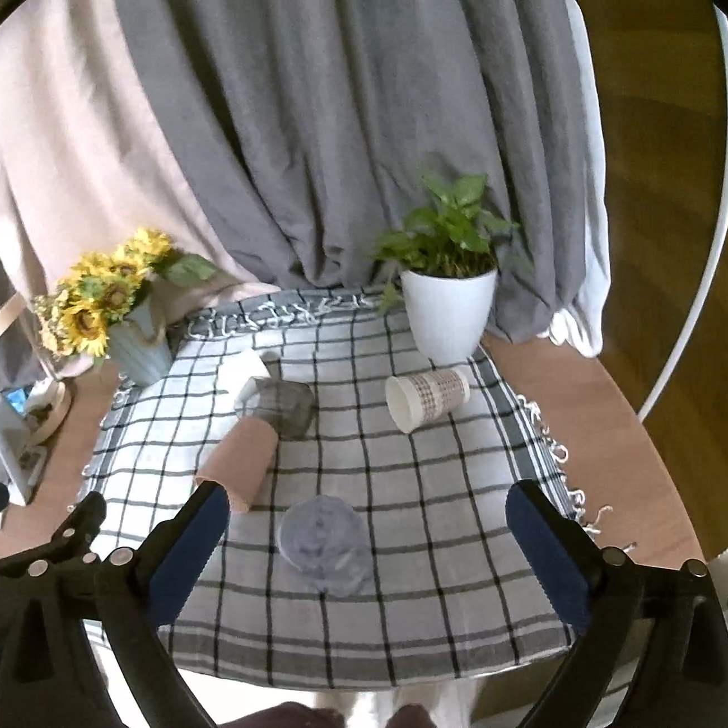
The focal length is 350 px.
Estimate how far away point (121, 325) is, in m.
0.458
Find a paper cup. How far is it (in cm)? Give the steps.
Location: (419, 397)
Edge pixels: (424, 372), (432, 420)
Apparent size = √((432 − 424)² + (420 − 372)²) = 49 px
Actual size ≈ 6.0 cm
Depth = focal length × actual size ÷ apparent size = 350 × 6.0 ÷ 49 = 42.9 cm
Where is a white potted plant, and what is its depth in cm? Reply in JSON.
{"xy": [444, 248], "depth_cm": 45.7}
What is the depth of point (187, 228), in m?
0.531
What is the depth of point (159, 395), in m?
0.553
